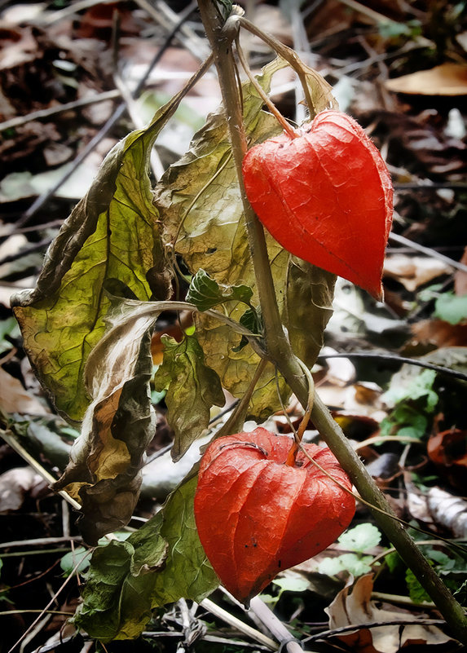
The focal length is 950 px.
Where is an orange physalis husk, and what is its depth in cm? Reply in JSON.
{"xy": [324, 196], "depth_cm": 24.2}
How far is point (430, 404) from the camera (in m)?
0.405
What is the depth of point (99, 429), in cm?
27.2
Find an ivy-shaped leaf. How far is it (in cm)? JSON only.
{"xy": [187, 390], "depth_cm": 29.8}
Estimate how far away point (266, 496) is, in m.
0.254
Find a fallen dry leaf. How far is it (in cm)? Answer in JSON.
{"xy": [374, 613], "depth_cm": 33.0}
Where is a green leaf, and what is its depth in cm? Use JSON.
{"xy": [229, 256], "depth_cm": 30.9}
